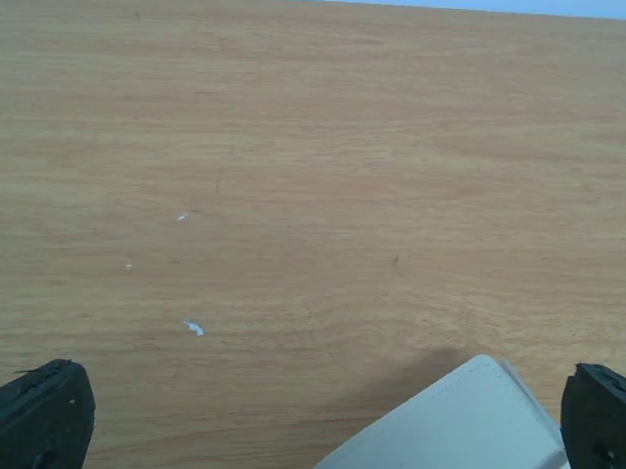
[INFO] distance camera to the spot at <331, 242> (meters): 0.236
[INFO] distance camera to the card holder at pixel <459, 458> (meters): 0.155
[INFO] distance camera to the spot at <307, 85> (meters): 0.325
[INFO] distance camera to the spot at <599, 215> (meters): 0.261
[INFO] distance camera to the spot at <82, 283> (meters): 0.210
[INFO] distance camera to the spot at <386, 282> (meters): 0.222
